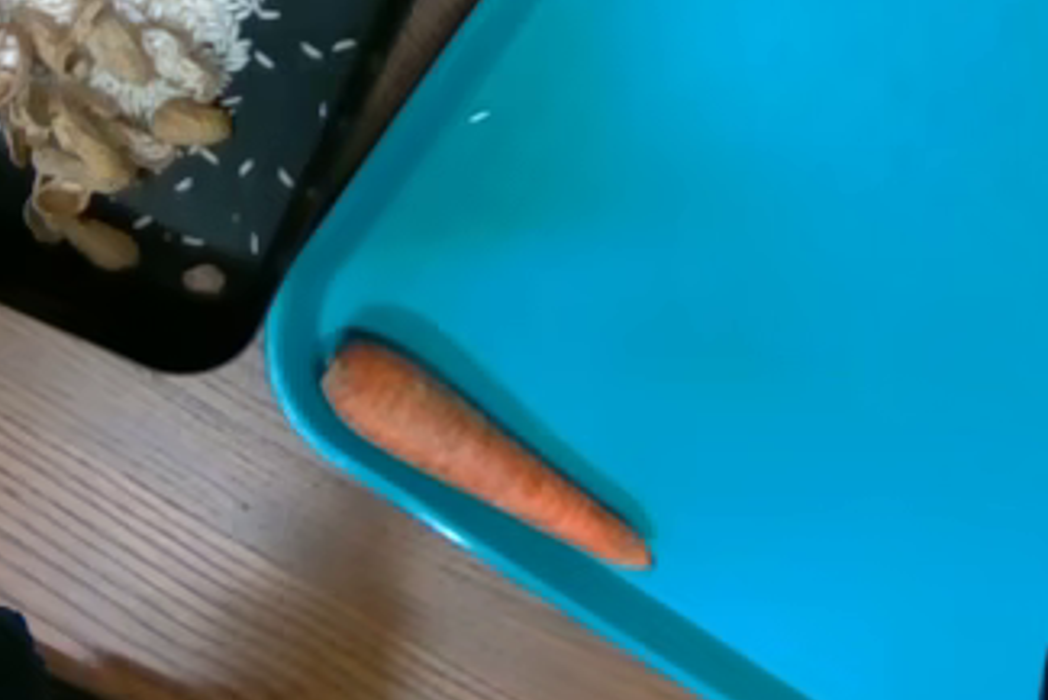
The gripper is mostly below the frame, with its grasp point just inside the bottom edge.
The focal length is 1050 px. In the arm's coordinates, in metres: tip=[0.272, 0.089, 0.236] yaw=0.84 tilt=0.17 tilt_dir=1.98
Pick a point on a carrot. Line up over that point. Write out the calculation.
Carrot: at (395, 404)
Where the gripper would land: (485, 176)
Gap right in the image ≈ -0.028 m
Gap up in the image ≈ -0.066 m
Image right, in the arm's axes = (cos(yaw), sin(yaw)) = (cos(0.84), sin(0.84)) = (0.667, 0.745)
Image up, in the arm's axes = (-sin(yaw), cos(yaw)) = (-0.745, 0.667)
Move = gap right · image right + gap up · image up = -0.028 · (0.667, 0.745) + (-0.066) · (-0.745, 0.667) = (0.030, -0.065) m
New position = tip + move = (0.272, 0.089) + (0.030, -0.065) = (0.302, 0.024) m
Distance to move = √(0.030² + (-0.065)²) = 0.072 m
Already lined up (within 0.02 m)? 0.072 ≥ 0.02, so no
